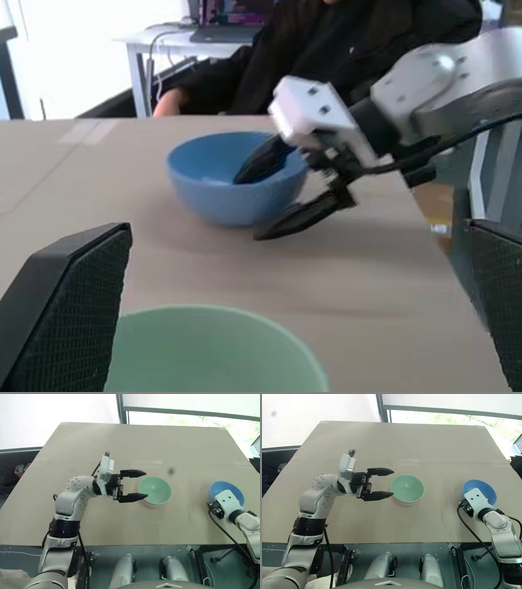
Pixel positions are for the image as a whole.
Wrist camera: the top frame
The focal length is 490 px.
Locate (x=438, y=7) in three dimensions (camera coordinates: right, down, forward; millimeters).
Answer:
(301, -324, 835)

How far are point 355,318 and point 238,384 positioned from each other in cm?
11.5

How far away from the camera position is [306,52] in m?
0.917

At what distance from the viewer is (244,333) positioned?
24.3 centimetres

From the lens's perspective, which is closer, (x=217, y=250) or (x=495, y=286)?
(x=495, y=286)

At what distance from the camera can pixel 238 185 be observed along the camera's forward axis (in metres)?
0.393

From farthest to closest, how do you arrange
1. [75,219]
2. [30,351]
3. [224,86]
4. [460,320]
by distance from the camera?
[224,86] > [75,219] > [460,320] > [30,351]

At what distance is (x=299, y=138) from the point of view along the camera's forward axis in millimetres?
350

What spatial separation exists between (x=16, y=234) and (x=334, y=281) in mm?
286

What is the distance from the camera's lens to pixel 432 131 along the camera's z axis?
0.355 meters

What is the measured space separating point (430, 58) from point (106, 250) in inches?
12.51

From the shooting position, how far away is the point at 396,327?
12.74 inches

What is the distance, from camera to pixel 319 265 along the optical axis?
38.5 cm

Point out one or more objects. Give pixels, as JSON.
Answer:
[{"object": "laptop", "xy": [238, 0]}]

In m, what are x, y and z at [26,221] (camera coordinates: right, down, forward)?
(-0.223, 0.024, 0.461)

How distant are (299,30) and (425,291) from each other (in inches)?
27.44

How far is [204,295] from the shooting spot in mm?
354

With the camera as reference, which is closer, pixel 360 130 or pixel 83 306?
pixel 83 306
